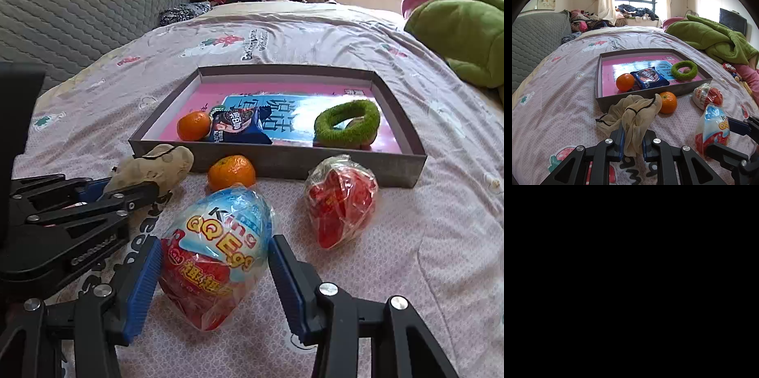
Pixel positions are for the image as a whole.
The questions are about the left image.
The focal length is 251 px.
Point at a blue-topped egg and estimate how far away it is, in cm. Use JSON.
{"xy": [219, 250], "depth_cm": 10.5}
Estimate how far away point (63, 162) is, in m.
0.31
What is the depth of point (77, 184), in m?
0.17
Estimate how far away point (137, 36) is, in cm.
103.9
